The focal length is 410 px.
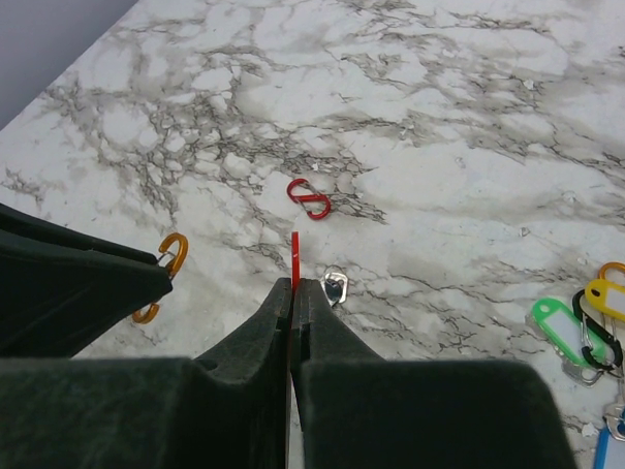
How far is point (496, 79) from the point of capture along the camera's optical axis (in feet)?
1.224

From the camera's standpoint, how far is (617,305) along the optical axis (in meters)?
0.245

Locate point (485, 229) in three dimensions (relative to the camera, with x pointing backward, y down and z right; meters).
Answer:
(-0.306, -0.004, 0.131)

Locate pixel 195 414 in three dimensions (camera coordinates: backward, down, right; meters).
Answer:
(-0.034, 0.015, -0.010)

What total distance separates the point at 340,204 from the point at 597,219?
0.632 ft

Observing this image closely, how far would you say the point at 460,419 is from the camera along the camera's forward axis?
3.1cm

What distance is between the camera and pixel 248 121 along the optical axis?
1.424 feet

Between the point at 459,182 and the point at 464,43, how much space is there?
0.169 m

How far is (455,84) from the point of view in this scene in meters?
0.383

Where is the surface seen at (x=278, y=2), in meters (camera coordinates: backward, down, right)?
(-0.529, -0.303, -0.044)

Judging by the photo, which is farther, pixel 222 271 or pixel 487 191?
pixel 222 271

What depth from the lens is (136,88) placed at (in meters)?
0.521

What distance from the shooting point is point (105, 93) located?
535mm

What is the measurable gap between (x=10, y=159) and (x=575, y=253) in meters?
0.630

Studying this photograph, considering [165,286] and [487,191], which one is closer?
[165,286]

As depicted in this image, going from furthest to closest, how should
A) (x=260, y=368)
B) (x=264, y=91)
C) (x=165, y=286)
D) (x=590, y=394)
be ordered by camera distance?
(x=264, y=91) > (x=590, y=394) > (x=165, y=286) > (x=260, y=368)

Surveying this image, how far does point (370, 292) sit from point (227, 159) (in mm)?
207

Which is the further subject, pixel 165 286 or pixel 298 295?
pixel 165 286

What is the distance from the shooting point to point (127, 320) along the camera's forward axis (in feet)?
1.163

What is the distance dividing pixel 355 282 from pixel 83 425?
0.289 metres

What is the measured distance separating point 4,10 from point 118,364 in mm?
719

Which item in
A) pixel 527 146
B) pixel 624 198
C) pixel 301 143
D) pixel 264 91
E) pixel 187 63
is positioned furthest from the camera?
pixel 187 63

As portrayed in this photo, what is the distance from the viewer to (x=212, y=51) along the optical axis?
516 millimetres
